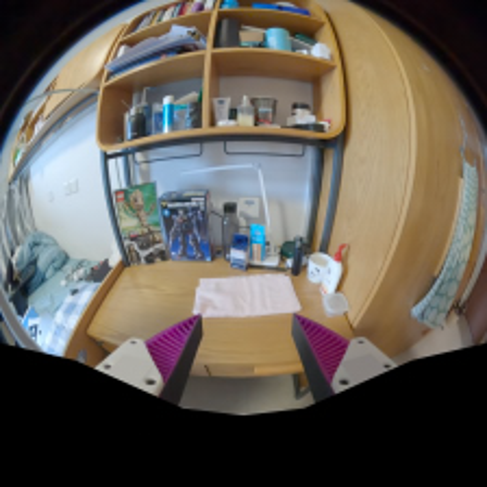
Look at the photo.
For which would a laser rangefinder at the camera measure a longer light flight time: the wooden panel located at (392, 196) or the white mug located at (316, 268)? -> The white mug.
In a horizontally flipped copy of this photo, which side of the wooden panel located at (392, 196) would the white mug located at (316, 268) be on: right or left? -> Right.
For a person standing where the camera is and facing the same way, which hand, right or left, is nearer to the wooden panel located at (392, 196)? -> Right.
